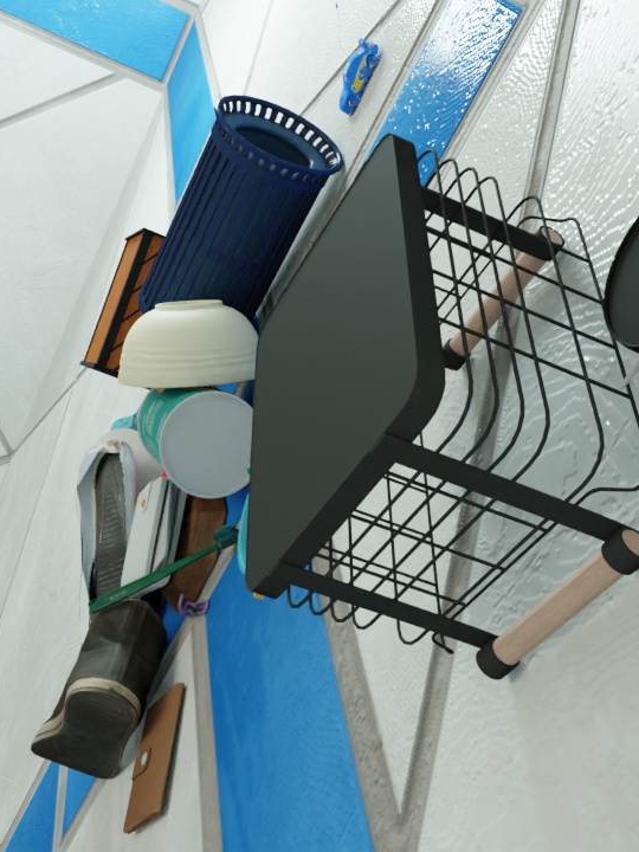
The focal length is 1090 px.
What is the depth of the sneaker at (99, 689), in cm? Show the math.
Opposite edges: (141, 599), (71, 769)
True size across the view ≈ 18.7 cm
Size in pixels = √((141 - 71)² + (769 - 599)²) = 184 px
Distance from the camera = focal length · true size / size in pixels = 1090 · 18.7 / 184 = 110.8 cm
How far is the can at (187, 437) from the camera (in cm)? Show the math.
Opposite edges: (135, 424), (252, 424)
True size across the view ≈ 11.5 cm
Size in pixels = 252 - 135 = 117 px
Distance from the camera = focal length · true size / size in pixels = 1090 · 11.5 / 117 = 107.1 cm
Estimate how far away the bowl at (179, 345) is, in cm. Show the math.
Opposite edges: (122, 348), (257, 340)
True size across the view ≈ 13.5 cm
Size in pixels = √((257 - 122)² + (348 - 340)²) = 135 px
Distance from the camera = focal length · true size / size in pixels = 1090 · 13.5 / 135 = 109.0 cm
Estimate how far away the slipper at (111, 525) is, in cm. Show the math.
Opposite edges: (143, 448), (88, 601)
True size across the view ≈ 17.9 cm
Size in pixels = √((143 - 88)² + (601 - 448)²) = 163 px
Distance from the camera = focal length · true size / size in pixels = 1090 · 17.9 / 163 = 119.7 cm
